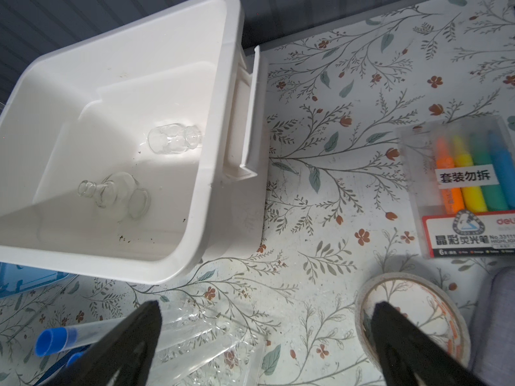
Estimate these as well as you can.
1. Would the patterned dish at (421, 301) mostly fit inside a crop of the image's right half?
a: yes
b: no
a
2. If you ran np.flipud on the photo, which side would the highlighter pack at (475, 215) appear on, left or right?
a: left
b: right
b
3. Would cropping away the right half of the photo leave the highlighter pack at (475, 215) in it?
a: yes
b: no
b
